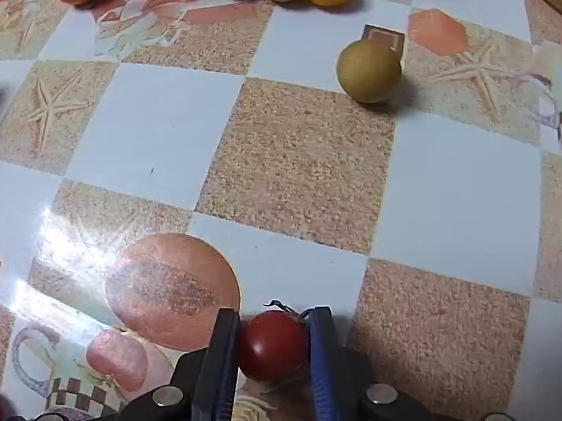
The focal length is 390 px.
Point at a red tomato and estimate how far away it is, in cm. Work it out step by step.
Position in the image: (272, 340)
Endpoints: (273, 310), (273, 380)
Span in pixels = 380 - 310 = 70 px
Physical span ≈ 2.1 cm
Distance = focal length × physical span / span in pixels = 390 × 2.1 / 70 = 11.7 cm
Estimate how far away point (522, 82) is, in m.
0.146
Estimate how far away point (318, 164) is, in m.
0.145
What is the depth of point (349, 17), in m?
0.165
